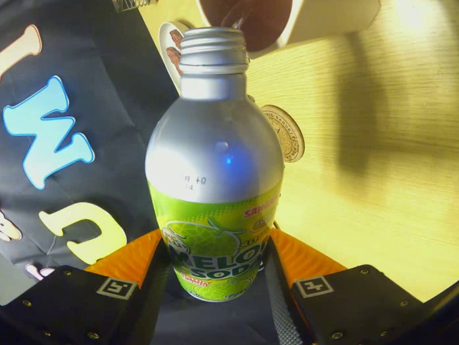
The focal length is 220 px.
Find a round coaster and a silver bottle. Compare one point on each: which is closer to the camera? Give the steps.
Round coaster: pixel (285, 130), depth ≈ 30.7 cm
Silver bottle: pixel (214, 150), depth ≈ 7.4 cm
Depths: 7.4 < 30.7
Closer to the camera: silver bottle
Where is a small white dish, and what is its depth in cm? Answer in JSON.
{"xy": [170, 47], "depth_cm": 46.9}
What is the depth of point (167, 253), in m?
0.119
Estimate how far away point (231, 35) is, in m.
0.073
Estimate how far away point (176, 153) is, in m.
0.076
